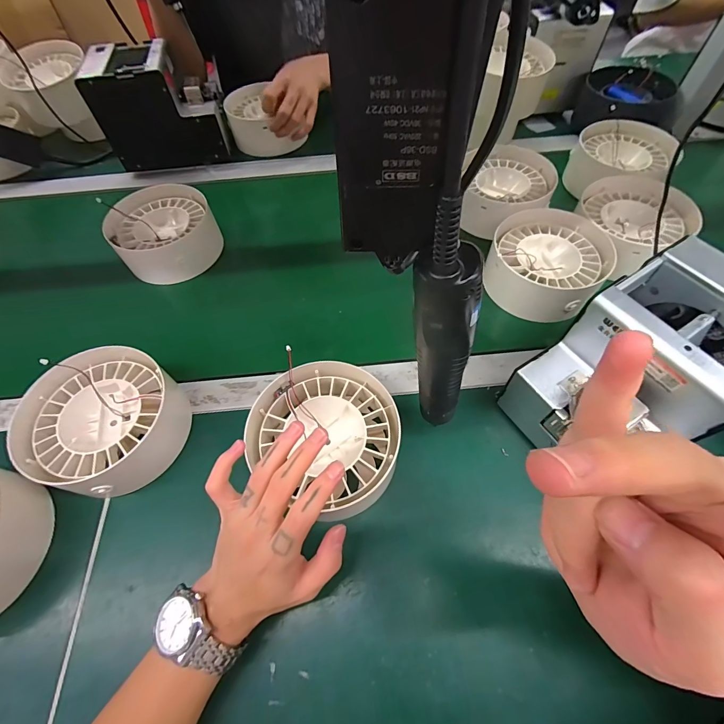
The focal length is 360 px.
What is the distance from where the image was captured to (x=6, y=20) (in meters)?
0.789

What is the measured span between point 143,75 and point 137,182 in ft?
0.596

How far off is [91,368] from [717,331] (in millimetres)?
598

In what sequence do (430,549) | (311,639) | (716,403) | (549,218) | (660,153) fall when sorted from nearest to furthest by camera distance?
1. (716,403)
2. (311,639)
3. (430,549)
4. (549,218)
5. (660,153)

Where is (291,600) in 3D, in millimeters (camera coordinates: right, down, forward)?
(-51, 171, 259)

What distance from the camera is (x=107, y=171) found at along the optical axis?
694 mm

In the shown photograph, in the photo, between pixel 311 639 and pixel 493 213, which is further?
pixel 493 213

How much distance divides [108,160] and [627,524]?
37.01 inches

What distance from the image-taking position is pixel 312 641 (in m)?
0.302

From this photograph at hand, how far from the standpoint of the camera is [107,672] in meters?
0.300

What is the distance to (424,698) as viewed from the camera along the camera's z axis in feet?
0.921

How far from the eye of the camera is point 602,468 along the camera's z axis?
86mm

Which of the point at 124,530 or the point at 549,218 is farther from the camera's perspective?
the point at 549,218

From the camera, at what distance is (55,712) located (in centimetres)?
29.1

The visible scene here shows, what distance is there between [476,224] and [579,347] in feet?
0.918

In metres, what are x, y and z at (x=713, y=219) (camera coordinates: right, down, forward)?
(0.619, -0.251, 0.638)

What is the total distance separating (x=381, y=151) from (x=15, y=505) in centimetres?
42.8

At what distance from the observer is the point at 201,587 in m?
0.274

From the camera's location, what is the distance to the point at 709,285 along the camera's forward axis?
0.289 m

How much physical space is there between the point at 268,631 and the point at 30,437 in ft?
0.962

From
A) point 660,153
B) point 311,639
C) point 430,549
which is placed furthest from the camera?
point 660,153

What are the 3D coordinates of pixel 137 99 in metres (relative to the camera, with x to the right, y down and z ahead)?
(-0.368, -0.429, 0.593)

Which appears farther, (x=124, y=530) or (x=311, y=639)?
(x=124, y=530)
